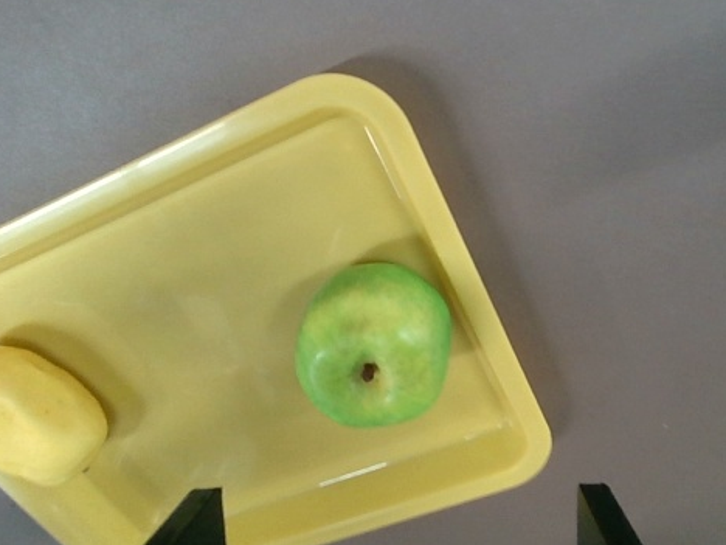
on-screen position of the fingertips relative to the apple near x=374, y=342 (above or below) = below
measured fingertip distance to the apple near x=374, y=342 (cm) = 11.6
